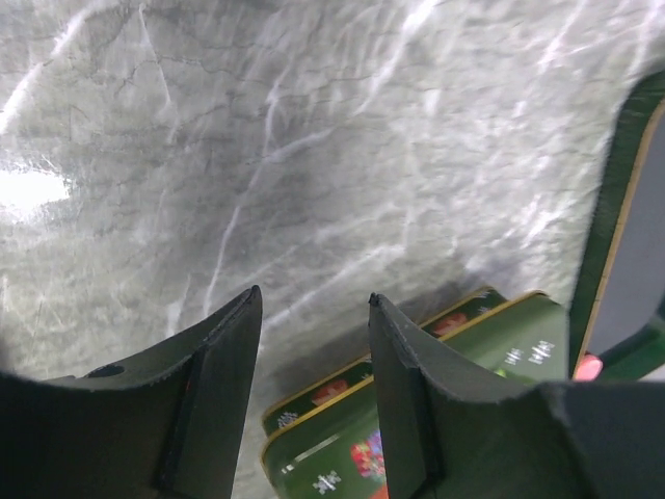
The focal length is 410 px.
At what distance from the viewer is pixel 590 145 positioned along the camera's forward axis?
0.762 feet

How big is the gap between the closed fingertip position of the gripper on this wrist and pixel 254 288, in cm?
2.3

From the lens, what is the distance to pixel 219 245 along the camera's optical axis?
16.8cm

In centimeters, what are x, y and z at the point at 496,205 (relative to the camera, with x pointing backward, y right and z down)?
(-22.4, 9.1, -2.6)

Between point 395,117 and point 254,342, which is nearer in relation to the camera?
point 254,342

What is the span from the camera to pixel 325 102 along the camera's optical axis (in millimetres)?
156

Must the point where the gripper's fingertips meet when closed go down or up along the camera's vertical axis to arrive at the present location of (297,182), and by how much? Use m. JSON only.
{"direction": "up", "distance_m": 0.046}

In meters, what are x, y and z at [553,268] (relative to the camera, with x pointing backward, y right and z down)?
(-0.279, 0.154, 0.011)

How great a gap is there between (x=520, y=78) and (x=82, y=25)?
176 mm

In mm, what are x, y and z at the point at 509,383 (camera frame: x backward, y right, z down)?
(-72, 32, 23)

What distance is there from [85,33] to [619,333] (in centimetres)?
45.0

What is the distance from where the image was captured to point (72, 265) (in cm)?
14.7

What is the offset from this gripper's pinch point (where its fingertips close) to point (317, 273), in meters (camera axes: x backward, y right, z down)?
(-0.047, -0.001, -0.007)

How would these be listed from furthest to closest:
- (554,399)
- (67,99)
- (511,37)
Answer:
1. (511,37)
2. (67,99)
3. (554,399)

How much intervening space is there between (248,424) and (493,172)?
0.192 meters

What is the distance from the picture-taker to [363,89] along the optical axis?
6.31 inches

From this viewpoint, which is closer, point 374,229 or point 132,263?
point 132,263

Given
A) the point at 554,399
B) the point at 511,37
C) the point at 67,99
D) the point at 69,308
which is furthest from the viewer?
the point at 511,37

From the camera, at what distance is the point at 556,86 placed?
7.88 inches

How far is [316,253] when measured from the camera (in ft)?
0.622

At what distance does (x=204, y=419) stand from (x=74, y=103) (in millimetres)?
104

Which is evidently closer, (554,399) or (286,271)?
(554,399)

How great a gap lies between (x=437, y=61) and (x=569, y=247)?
0.177 metres

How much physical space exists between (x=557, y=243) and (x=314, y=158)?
189 mm

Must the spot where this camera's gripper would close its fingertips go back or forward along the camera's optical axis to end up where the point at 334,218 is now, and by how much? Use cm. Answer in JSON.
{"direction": "forward", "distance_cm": 3.5}

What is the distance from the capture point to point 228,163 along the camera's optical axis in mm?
153

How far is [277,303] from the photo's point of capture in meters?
0.195
